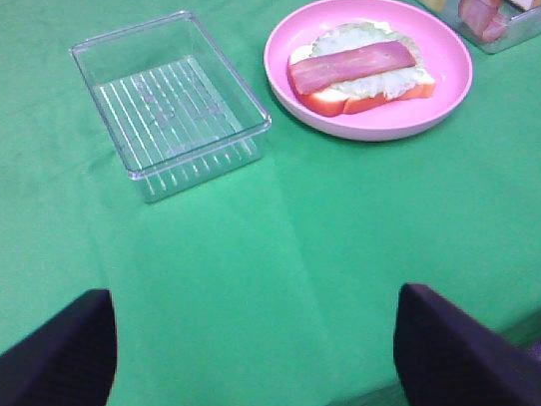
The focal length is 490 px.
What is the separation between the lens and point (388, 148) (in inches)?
18.87

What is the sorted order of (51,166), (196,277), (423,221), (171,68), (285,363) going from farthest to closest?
(171,68), (51,166), (423,221), (196,277), (285,363)

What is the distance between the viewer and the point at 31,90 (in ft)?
1.70

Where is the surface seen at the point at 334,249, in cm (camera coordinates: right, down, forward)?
(5.3, 3.9, 41.3)

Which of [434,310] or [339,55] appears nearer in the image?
[434,310]

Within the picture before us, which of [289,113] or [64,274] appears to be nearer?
[64,274]

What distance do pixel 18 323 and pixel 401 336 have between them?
34.1 cm

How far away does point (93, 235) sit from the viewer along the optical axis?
0.42 m

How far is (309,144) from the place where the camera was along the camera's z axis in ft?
1.58

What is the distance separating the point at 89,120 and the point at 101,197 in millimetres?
102

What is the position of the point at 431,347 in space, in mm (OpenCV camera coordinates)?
(33, 29, 103)

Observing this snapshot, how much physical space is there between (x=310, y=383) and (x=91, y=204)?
0.24 m

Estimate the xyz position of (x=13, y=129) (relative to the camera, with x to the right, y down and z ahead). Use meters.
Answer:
(-0.257, -0.074, 0.486)

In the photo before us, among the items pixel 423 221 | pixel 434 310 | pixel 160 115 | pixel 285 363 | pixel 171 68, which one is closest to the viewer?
pixel 434 310

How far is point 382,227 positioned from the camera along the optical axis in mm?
427

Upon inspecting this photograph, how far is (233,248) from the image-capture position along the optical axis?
411 millimetres

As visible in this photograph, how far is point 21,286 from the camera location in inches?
15.28

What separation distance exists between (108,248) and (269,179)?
0.15 metres

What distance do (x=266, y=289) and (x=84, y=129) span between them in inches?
9.89

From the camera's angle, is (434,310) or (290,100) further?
(290,100)

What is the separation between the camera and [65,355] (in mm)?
90

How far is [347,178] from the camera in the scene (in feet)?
1.50

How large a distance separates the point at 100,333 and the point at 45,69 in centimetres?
51.4
